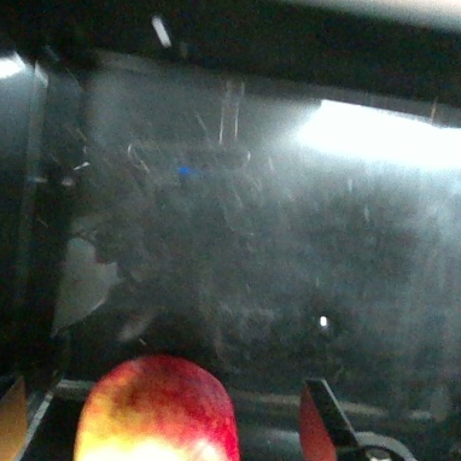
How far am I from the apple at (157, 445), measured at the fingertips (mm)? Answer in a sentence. From the end effector fingertips to the apple at (157, 445) it is 18mm.
